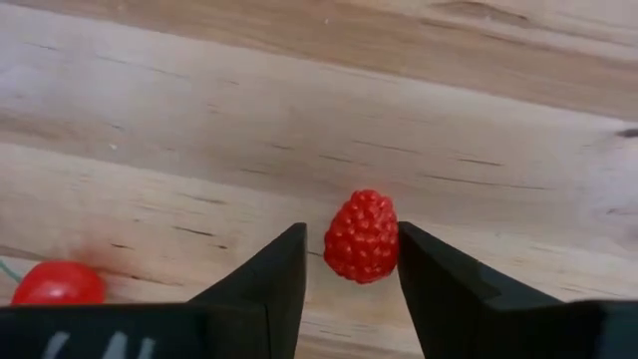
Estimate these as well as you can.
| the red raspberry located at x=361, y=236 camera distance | 0.09 m |
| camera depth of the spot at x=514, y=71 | 0.10 m |
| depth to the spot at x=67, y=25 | 0.10 m |
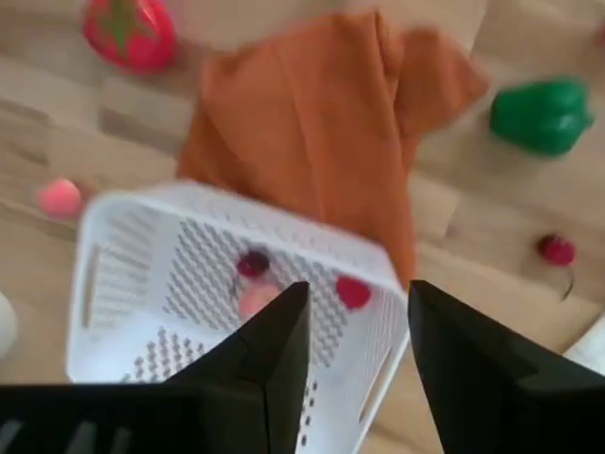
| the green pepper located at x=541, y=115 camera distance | 0.23 m |
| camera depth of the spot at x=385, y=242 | 0.29 m |
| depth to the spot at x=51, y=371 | 0.40 m |
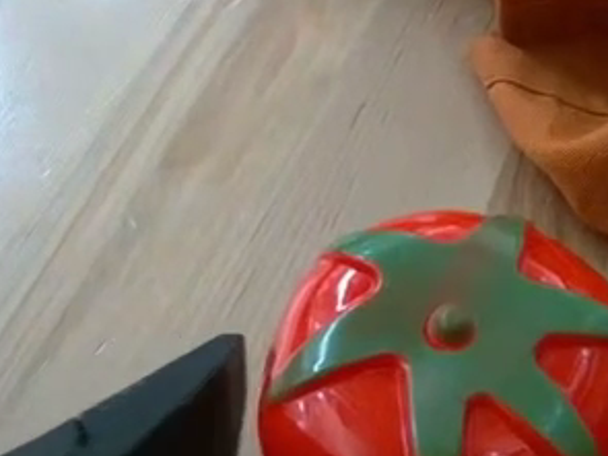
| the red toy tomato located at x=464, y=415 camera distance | 0.07 m |
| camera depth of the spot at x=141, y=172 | 0.15 m |
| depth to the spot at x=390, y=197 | 0.14 m |
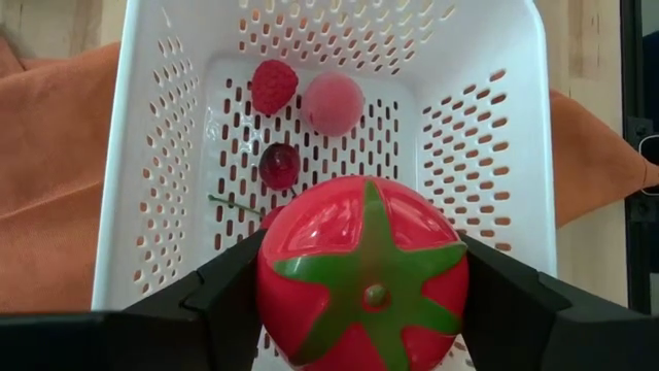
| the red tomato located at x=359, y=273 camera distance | 0.07 m |
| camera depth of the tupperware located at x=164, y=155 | 0.12 m |
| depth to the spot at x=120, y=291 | 0.09 m |
